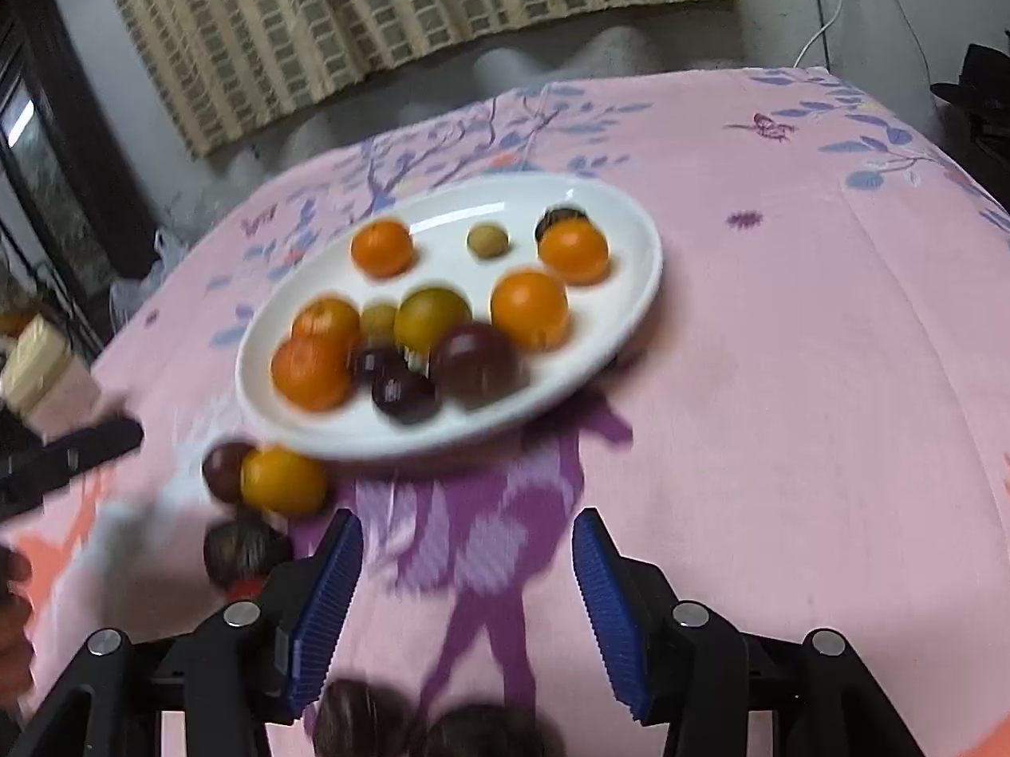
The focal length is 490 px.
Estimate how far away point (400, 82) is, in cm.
98.3
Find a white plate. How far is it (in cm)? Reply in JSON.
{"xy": [556, 380], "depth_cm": 18.2}
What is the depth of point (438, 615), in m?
0.169
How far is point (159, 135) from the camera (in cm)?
117.4
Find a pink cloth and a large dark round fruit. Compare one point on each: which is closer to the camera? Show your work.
Pink cloth: pixel (849, 408), depth ≈ 15.6 cm
Large dark round fruit: pixel (472, 361), depth ≈ 20.1 cm
Comparison: 15.6 < 20.1
Answer: pink cloth
